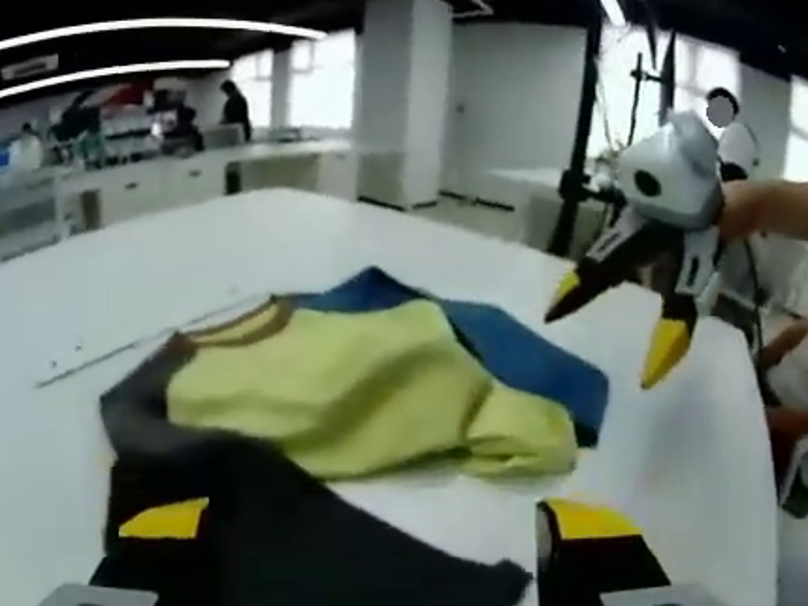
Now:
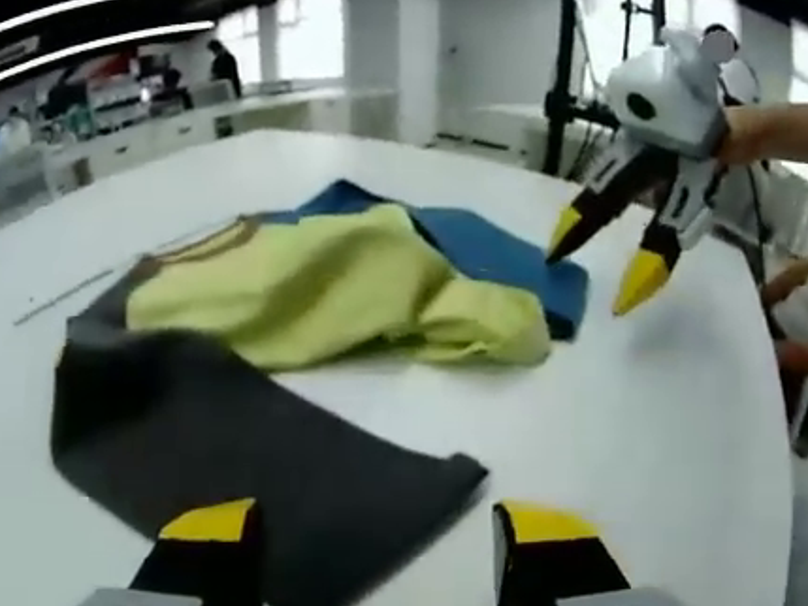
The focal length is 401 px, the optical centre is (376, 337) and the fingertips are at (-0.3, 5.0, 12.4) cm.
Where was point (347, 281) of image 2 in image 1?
[395, 391]
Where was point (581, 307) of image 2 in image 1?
[602, 413]
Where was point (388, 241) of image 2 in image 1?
[431, 349]
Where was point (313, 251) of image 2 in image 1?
[360, 356]
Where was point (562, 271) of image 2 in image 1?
[586, 379]
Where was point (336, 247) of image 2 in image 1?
[382, 353]
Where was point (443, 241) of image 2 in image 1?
[479, 346]
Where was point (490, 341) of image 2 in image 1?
[528, 455]
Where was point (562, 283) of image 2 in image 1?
[587, 391]
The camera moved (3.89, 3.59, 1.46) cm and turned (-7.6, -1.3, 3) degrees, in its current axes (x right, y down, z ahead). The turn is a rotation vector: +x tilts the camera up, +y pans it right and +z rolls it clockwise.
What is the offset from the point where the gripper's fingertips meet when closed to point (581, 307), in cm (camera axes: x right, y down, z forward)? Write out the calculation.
Match in image 1: (602, 413)
Lens distortion: too large to triangulate
Depth ≈ 26.4 cm
Right of the camera ≈ 14.9 cm
Down from the camera ≈ -2.2 cm
Offset = (right, down, depth) − fingertips = (14.9, -2.2, 26.4) − (-0.3, 5.0, 12.4) = (15.2, -7.2, 14.0) cm
Between the fingers? no
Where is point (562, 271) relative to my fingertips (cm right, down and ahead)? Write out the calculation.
Match in image 1: (586, 379)
Lens distortion: too large to triangulate
Depth ≈ 30.0 cm
Right of the camera ≈ 15.2 cm
Down from the camera ≈ -5.4 cm
Offset = (right, down, depth) − fingertips = (15.2, -5.4, 30.0) − (-0.3, 5.0, 12.4) = (15.5, -10.4, 17.6) cm
Between the fingers? no
